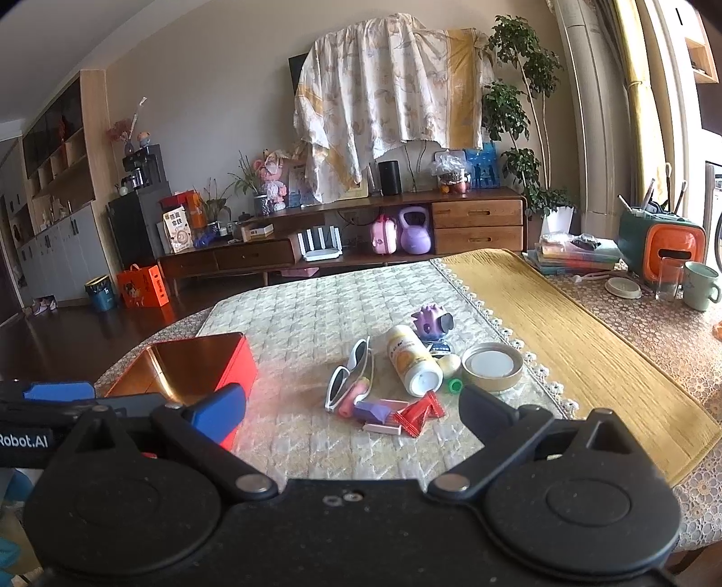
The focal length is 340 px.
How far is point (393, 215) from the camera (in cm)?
188.3
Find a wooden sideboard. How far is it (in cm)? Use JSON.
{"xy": [485, 219], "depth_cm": 164.9}
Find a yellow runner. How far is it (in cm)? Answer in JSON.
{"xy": [600, 370], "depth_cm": 34.2}
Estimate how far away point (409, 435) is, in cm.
32.6
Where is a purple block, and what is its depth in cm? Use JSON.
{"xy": [372, 412], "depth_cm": 34.0}
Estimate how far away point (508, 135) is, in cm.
159.1
